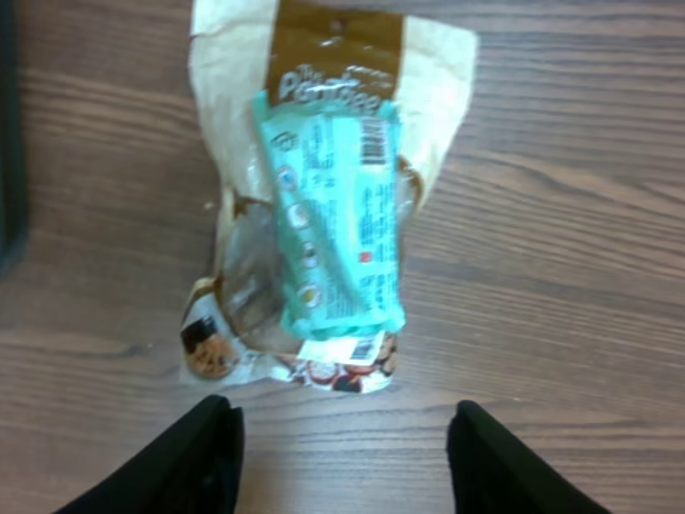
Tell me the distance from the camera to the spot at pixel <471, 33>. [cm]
25.7
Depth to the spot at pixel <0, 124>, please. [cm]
23.1
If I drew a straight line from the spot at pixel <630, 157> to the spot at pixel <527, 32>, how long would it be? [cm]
9.9
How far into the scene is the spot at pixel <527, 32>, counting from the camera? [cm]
25.8
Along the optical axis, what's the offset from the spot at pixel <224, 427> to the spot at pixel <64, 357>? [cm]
21.7
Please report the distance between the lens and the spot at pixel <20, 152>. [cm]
26.1
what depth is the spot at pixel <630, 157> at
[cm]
27.9
